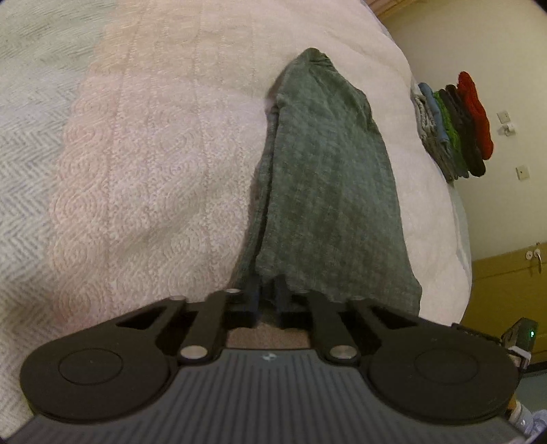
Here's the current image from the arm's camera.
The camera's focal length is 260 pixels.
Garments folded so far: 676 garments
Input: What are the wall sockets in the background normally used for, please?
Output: They are normally used for plugging in electrical devices to supply them with power.
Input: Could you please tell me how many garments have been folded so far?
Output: 676 garments
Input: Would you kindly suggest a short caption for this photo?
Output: Robot gripper reaching for dark folded cloth
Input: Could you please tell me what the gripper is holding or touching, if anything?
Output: The gripper's jaws appear to be at the lower edge of a dark grey-green piece of fabric.
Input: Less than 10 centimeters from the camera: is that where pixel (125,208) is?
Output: No
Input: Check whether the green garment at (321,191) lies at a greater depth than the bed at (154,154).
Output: Yes
